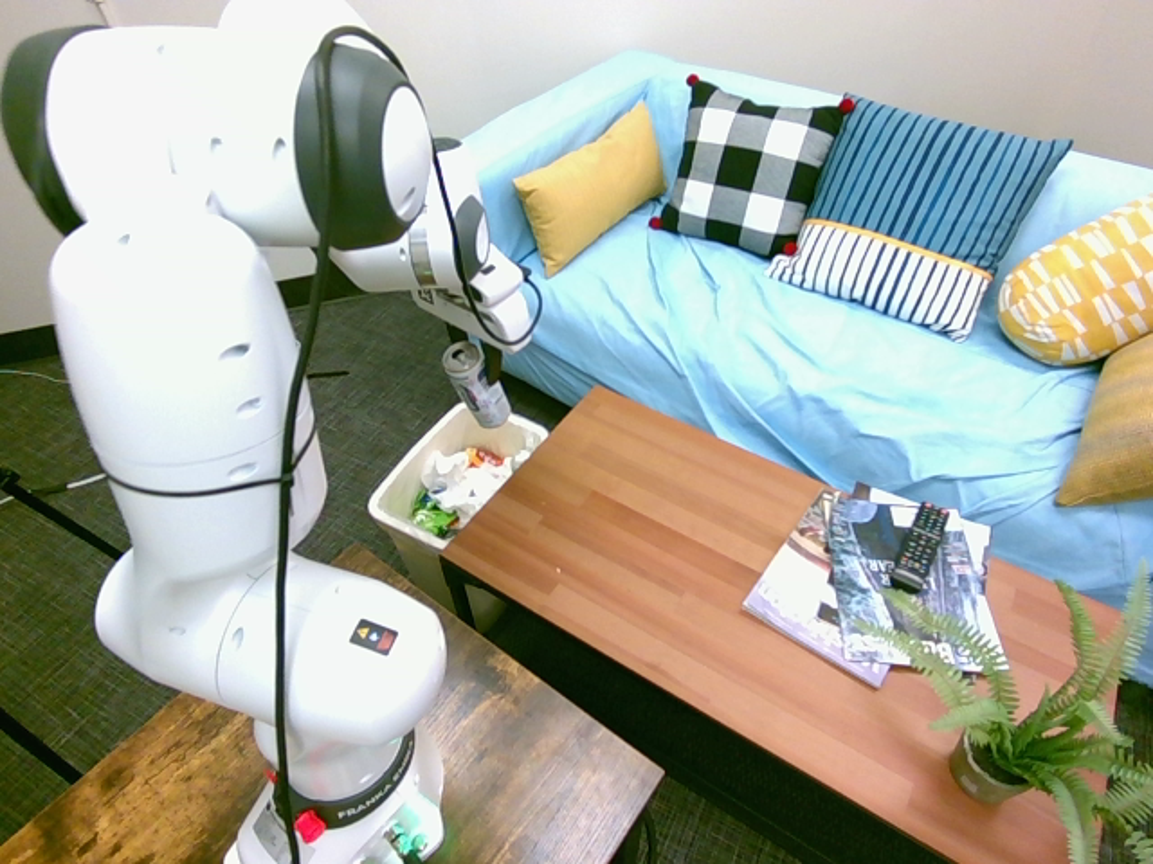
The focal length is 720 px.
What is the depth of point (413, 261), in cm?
74.8
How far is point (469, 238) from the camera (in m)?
0.75
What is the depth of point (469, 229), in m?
0.75
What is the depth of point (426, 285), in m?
0.78
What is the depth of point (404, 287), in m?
0.78
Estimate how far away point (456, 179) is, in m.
0.78
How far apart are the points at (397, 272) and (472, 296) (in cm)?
12.7
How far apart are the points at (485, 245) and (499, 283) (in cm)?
7.0
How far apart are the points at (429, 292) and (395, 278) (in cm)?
20.7
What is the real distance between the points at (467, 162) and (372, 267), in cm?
16.1
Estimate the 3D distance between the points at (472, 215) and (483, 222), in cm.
2.6
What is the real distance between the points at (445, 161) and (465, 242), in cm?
9.8
